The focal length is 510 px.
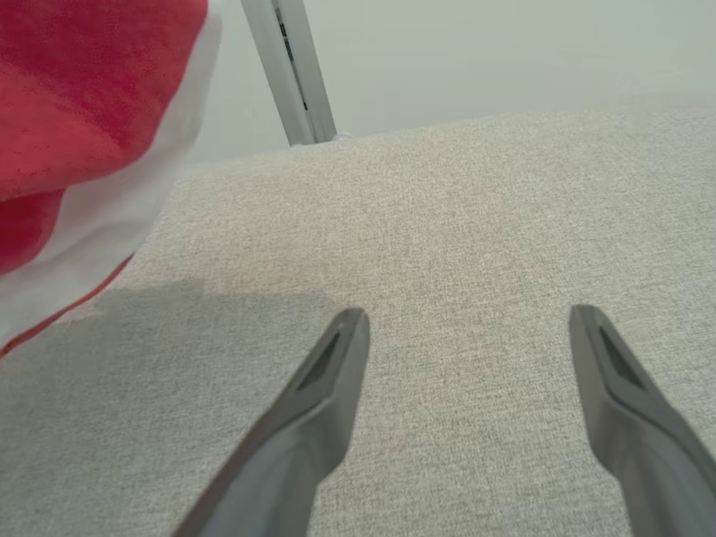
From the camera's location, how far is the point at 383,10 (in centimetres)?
69.1

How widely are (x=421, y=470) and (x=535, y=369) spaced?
0.061m

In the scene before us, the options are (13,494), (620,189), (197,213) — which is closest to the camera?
(13,494)

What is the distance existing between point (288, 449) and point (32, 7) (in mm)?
152

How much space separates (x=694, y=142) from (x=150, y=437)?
36.6 cm

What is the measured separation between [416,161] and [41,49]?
244mm

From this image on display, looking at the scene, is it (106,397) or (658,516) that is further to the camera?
(106,397)

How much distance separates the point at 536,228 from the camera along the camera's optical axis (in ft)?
0.877

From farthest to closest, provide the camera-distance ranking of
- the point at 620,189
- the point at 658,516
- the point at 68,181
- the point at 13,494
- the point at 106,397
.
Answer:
the point at 620,189 → the point at 106,397 → the point at 13,494 → the point at 68,181 → the point at 658,516

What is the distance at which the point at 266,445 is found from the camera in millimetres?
76

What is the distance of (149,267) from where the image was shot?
0.309m

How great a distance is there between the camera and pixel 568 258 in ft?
0.796

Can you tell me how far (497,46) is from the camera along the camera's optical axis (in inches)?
27.98

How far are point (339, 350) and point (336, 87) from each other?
0.713 metres

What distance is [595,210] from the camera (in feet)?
0.887

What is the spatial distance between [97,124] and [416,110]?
25.58 inches

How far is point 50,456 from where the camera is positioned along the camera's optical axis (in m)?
0.216

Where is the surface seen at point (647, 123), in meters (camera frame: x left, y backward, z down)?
(-0.220, -0.358, -0.112)

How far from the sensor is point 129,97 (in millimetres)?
171

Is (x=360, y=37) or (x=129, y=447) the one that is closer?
(x=129, y=447)

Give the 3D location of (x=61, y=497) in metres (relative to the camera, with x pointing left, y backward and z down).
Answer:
(0.108, -0.201, 0.084)

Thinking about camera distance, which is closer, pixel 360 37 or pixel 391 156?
pixel 391 156

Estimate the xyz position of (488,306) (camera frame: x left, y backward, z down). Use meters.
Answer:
(-0.060, -0.228, 0.018)
